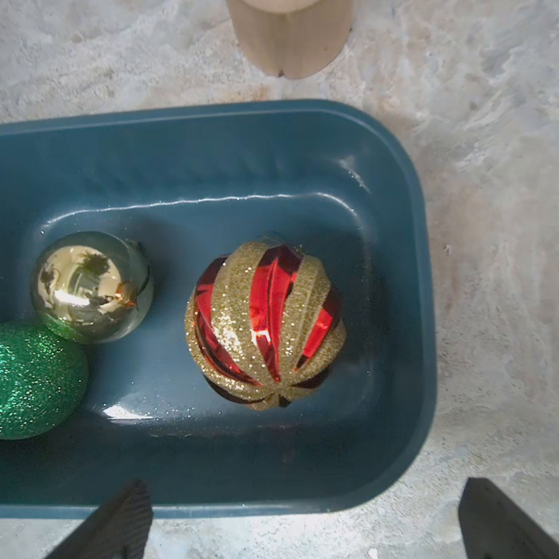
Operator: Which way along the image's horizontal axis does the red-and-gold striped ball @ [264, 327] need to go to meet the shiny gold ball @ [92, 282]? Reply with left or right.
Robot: left
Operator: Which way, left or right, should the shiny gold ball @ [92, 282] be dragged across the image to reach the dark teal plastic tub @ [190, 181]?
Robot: right
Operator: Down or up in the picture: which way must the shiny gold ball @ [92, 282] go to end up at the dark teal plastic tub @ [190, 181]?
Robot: up
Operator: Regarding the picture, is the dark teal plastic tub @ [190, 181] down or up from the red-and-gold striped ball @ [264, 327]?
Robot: up
